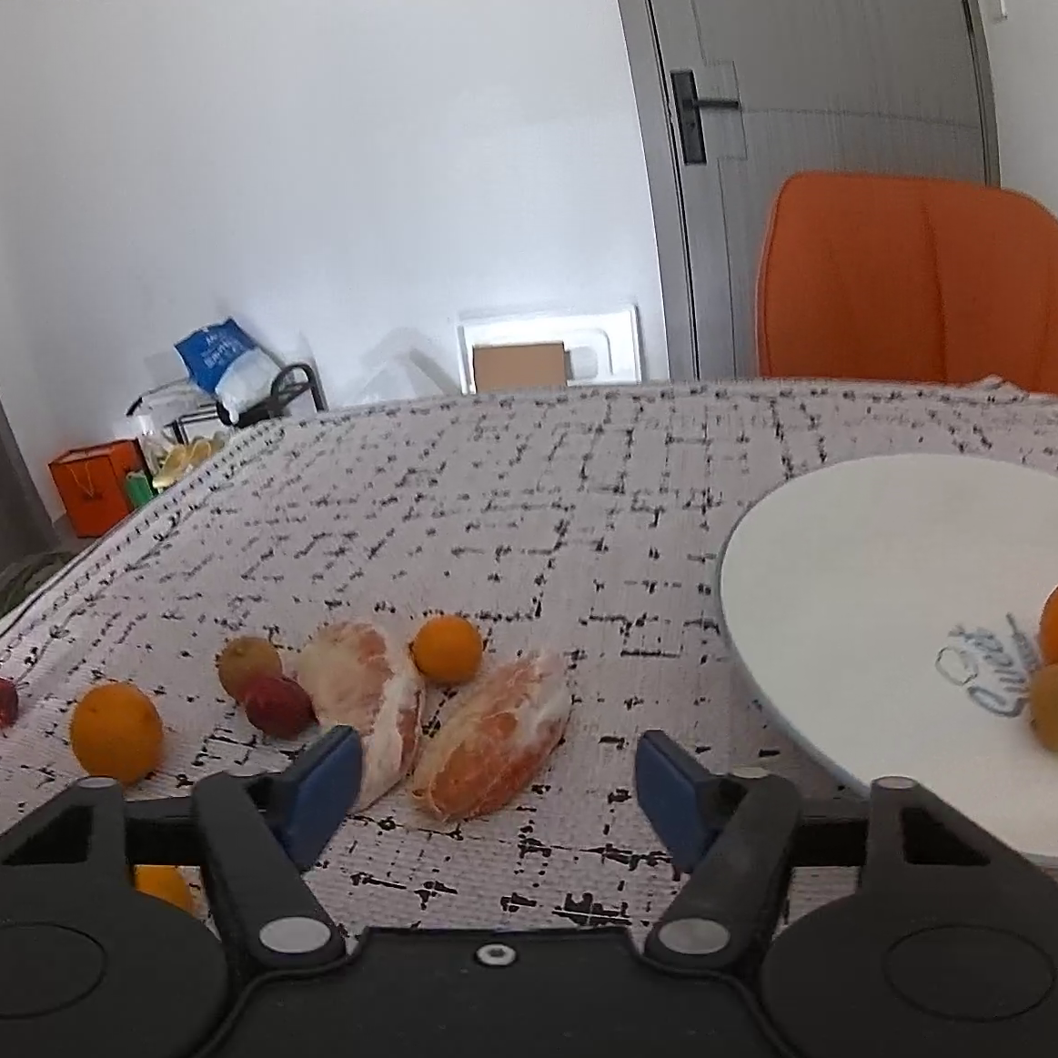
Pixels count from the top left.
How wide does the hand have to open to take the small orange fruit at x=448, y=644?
That'd be about 2.6 centimeters.

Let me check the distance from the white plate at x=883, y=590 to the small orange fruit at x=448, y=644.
About 16.6 centimeters, straight-line.

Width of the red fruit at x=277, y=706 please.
Probably around 2.5 centimeters.

